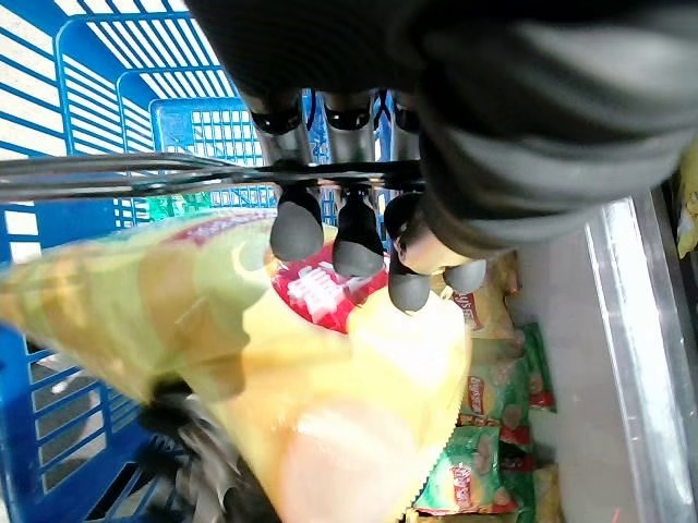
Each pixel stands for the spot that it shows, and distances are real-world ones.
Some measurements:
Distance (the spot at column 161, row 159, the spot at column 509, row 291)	54 cm
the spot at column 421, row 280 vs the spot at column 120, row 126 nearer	the spot at column 421, row 280
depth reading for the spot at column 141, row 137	39 cm
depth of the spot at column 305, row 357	16 cm
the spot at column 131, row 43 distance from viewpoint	33 cm
